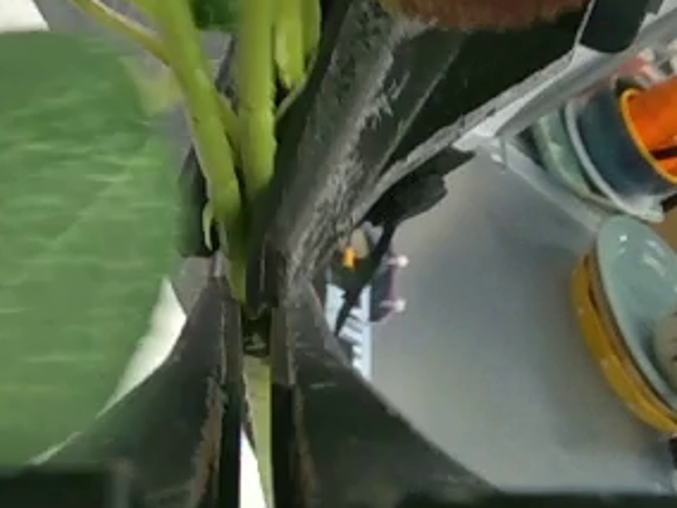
Prompt: Estimate the distance between the camera and pixel (499, 220). [inches] Round it.
Response: 34

Prompt: Where along the depth axis is pixel (640, 211), counting from the camera, in inches? Round it.
Response: 42

Prompt: Tell me the distance from the camera to pixel (418, 394). [inches] Round it.
Response: 4

